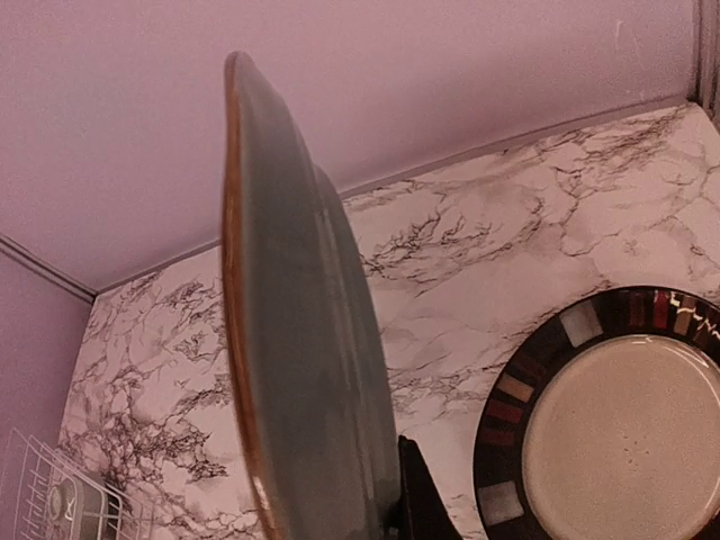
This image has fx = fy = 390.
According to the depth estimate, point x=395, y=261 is 0.381 metres from the camera.
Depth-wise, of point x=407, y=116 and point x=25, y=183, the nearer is point x=407, y=116.
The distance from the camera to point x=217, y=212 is 0.538 metres.
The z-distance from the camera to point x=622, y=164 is 0.295 metres.
